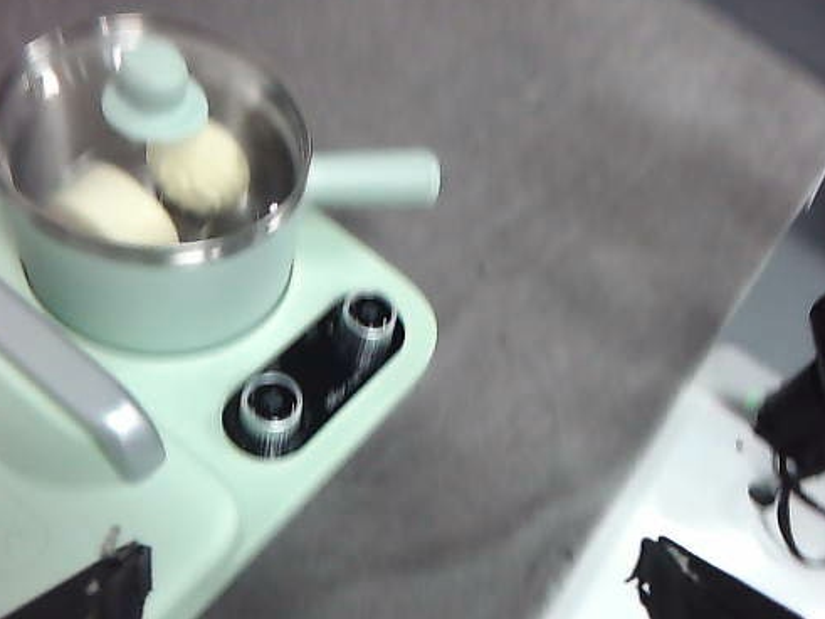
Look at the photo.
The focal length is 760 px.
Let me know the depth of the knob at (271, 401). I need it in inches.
16.0
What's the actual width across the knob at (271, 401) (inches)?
1.3
